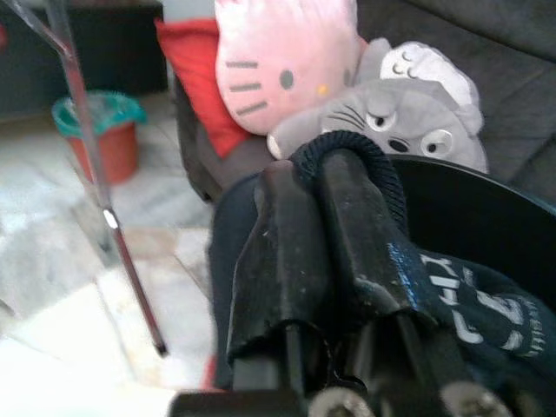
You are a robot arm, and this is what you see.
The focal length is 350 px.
camera depth of the spot at (195, 400) = 2.4 inches.
sensor-to-spot at (51, 287) distance = 39.5 inches.
depth to the spot at (421, 49) = 25.3 inches.
direct distance the spot at (421, 49)–the spot at (51, 287) = 43.8 inches.
measured distance the spot at (90, 304) to the spot at (195, 400) = 42.1 inches.
